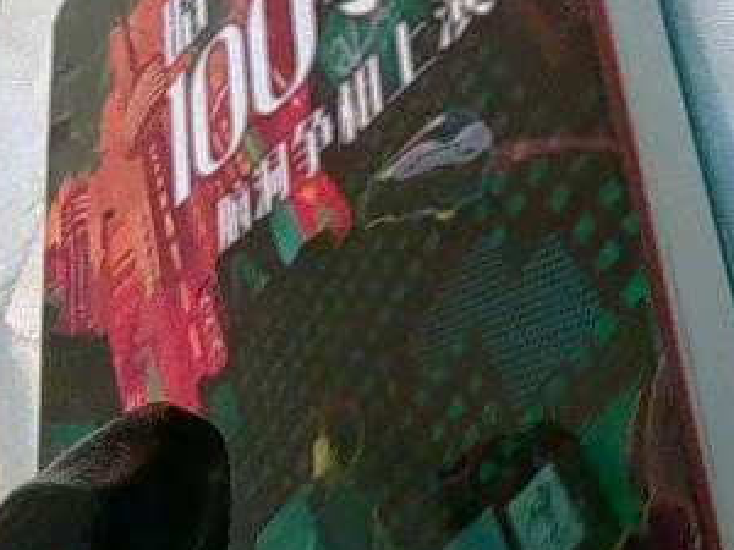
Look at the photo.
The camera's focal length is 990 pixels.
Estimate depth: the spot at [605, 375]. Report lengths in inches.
3.6 in

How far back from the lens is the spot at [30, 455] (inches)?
10.1 in

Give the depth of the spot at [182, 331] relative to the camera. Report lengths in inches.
7.0 in

